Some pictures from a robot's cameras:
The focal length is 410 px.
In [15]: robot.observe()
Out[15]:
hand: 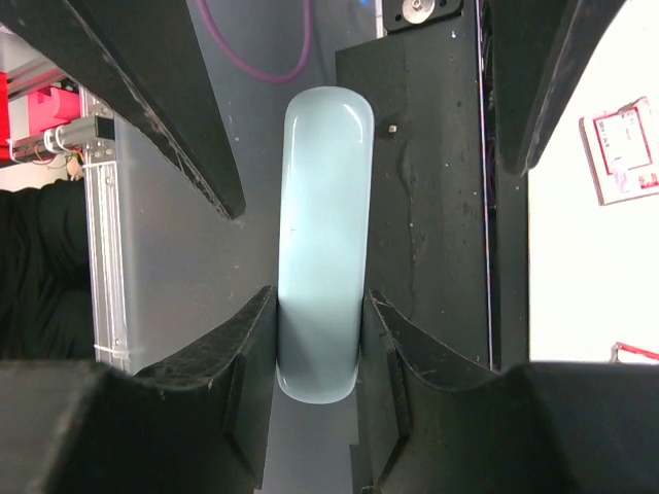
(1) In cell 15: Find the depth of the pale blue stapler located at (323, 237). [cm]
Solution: 13
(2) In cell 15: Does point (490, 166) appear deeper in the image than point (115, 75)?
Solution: yes
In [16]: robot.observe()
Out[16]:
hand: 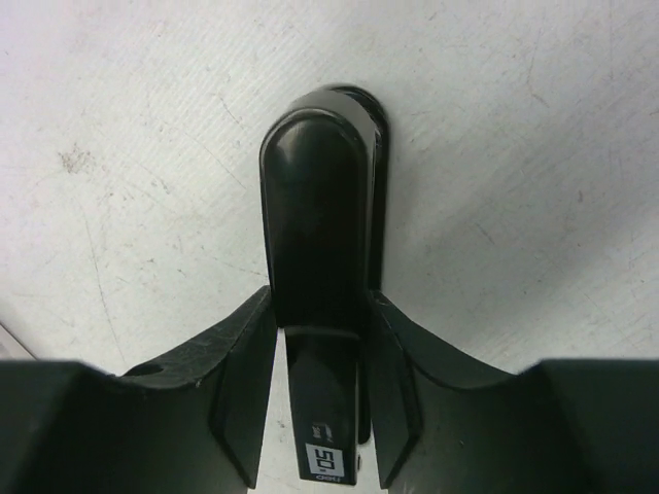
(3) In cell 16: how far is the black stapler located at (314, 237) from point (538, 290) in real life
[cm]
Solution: 10
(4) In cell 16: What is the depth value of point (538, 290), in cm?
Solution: 16
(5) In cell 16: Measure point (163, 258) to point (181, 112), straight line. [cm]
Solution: 7
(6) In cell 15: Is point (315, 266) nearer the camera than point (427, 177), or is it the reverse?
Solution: point (315, 266)
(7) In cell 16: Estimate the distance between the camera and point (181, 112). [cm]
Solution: 19
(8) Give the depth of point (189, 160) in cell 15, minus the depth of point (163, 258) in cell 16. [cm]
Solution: -10
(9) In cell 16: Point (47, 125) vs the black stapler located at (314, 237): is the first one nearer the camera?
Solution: no
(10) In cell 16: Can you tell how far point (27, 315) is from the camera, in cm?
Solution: 23
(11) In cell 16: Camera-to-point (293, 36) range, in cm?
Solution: 17
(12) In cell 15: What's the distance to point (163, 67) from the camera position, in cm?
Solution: 9
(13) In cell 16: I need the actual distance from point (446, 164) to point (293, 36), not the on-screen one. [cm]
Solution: 8
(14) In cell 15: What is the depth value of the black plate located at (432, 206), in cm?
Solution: 36
